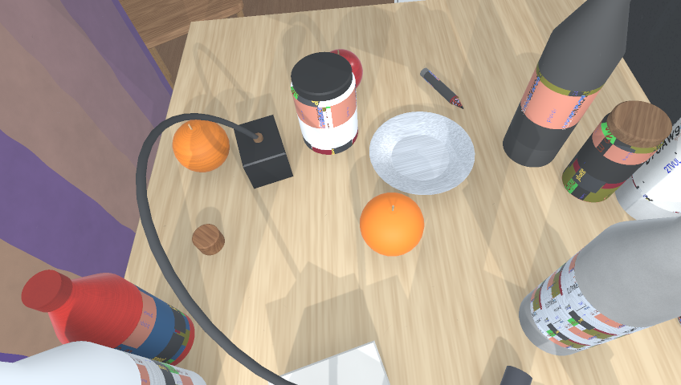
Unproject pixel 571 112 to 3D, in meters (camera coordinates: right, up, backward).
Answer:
(0.277, 0.096, -0.462)

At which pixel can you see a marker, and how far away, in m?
[441, 87], 0.636 m

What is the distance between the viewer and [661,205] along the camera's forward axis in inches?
18.48

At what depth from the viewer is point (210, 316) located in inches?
19.13

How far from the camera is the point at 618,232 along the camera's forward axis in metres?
0.293

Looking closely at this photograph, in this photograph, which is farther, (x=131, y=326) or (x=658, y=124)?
(x=658, y=124)

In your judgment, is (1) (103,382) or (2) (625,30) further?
(2) (625,30)

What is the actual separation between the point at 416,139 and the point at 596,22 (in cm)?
27.0

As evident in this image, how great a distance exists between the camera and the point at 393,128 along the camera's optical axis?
0.601m

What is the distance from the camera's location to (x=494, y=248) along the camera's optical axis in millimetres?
504

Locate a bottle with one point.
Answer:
(111,314)

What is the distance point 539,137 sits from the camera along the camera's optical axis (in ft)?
1.670

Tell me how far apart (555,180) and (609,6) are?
24.4cm

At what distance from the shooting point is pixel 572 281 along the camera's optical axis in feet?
1.095

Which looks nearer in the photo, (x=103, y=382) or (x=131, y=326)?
(x=103, y=382)

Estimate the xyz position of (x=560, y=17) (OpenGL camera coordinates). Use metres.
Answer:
(0.413, 0.330, -0.726)

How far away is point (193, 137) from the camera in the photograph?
21.42 inches

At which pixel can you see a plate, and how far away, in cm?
[422,153], 58.4 cm

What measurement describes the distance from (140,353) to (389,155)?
403 mm

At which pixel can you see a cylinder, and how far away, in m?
(208,239), 0.512 m

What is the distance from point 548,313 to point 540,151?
0.785ft
